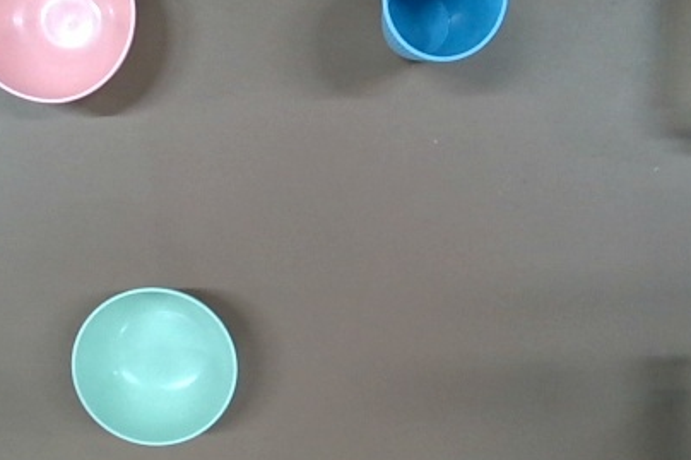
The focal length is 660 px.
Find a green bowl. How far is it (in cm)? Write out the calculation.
Pixel: (153, 353)
Endpoints: (72, 366), (236, 366)
Apparent size = 236 - 72 = 164 px
True size ~ 13.6 cm
Depth = focal length * true size / apparent size = 660 * 13.6 / 164 = 54.7 cm
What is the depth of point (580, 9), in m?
0.54
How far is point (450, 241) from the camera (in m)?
0.57
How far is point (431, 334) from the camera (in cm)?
58.7
